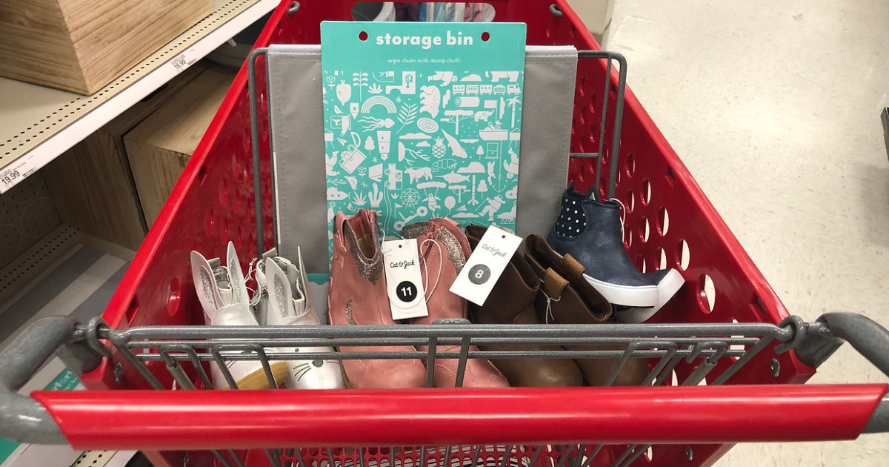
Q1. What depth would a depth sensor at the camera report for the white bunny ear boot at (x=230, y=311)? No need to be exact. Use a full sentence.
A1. Relative to the camera, the white bunny ear boot at (x=230, y=311) sits at a depth of 671 mm.

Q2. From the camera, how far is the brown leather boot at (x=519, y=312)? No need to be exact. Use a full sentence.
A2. Seen from the camera, the brown leather boot at (x=519, y=312) lies at a depth of 709 mm.

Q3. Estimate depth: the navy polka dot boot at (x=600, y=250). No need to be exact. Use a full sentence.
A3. The camera is separated from the navy polka dot boot at (x=600, y=250) by 723 mm.

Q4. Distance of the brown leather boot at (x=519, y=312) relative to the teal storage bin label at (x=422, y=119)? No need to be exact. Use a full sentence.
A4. Measured point to point, the teal storage bin label at (x=422, y=119) and the brown leather boot at (x=519, y=312) are 224 mm apart.

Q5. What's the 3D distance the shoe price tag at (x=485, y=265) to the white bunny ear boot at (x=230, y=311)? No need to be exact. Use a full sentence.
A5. A string stretched from the shoe price tag at (x=485, y=265) to the white bunny ear boot at (x=230, y=311) would measure 237 mm.

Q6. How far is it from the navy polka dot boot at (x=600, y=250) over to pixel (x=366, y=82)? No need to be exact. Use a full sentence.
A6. The distance of the navy polka dot boot at (x=600, y=250) from pixel (x=366, y=82) is about 288 mm.

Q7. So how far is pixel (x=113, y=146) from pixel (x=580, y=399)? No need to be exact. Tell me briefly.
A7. Going straight from pixel (x=113, y=146) to pixel (x=580, y=399) covers 737 mm.

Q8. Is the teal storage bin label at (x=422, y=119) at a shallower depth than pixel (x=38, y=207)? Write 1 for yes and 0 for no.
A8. 1

